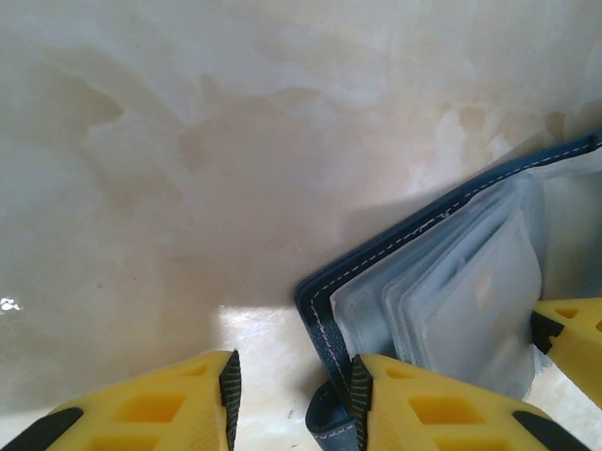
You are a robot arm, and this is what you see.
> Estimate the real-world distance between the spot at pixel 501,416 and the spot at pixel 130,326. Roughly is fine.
It comes to 3 inches.
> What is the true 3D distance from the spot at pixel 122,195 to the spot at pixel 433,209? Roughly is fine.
I get 3 inches.
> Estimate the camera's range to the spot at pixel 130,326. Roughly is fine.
3 inches.
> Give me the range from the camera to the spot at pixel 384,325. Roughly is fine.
Estimated at 4 inches.
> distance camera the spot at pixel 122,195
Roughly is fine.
Roughly 3 inches from the viewpoint.
